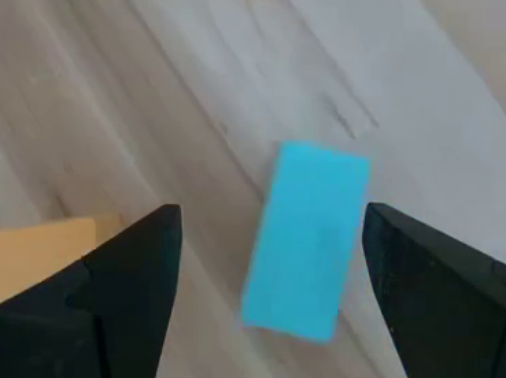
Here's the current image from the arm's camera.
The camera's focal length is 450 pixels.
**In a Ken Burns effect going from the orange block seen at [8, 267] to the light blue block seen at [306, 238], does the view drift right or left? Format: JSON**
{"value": "right"}

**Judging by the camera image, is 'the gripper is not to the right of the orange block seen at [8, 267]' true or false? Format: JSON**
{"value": "false"}

